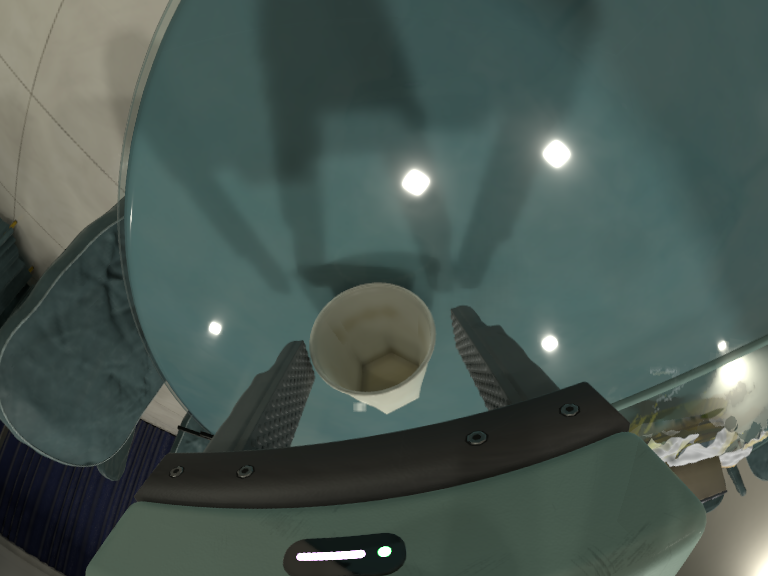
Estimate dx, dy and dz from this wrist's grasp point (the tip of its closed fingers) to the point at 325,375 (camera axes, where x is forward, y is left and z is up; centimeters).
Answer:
(-1.5, 2.8, -1.4)

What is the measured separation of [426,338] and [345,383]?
5.9 cm

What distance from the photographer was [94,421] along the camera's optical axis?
1.542 feet

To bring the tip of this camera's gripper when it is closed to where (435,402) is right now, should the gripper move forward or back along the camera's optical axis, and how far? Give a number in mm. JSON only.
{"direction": "forward", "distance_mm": 120}

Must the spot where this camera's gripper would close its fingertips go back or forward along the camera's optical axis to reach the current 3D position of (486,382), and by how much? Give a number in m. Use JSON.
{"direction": "back", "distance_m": 0.065}

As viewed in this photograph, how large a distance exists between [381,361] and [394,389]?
8.5 cm

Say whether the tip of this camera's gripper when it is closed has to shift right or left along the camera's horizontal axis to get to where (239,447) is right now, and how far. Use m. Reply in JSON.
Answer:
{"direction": "left", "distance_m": 0.043}

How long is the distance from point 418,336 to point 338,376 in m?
0.054

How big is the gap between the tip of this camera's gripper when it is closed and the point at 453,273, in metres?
0.056

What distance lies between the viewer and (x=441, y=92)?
0.388 ft

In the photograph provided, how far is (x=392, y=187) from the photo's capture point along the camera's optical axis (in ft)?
0.500

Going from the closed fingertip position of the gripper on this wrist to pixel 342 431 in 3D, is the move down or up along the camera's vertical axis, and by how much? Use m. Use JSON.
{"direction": "down", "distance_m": 0.141}

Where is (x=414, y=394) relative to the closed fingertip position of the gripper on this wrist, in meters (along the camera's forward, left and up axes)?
(0.022, -0.021, -0.035)

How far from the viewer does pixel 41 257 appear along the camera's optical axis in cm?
140.4

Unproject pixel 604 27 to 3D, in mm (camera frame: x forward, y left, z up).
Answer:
(85, -84, 99)

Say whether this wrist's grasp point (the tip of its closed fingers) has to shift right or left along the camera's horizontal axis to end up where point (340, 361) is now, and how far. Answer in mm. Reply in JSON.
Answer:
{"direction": "left", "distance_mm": 25}

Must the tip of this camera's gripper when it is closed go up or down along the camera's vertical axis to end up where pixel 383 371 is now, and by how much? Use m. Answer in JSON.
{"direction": "down", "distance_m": 0.028}

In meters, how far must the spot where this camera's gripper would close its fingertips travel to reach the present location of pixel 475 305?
0.064

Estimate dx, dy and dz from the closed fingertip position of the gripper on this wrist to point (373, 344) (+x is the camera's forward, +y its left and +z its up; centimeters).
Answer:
(5.0, 0.5, -0.8)

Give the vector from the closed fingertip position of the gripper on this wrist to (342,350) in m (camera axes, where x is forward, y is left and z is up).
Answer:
(0.032, 0.024, -0.009)
